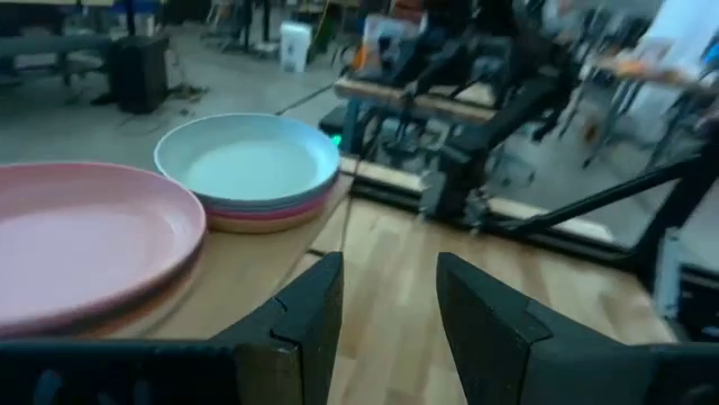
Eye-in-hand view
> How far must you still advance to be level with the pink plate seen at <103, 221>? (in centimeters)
Around 17.9 cm forward.
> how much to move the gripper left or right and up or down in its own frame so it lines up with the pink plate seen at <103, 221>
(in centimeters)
Move 22.5 cm left and 5.8 cm down.
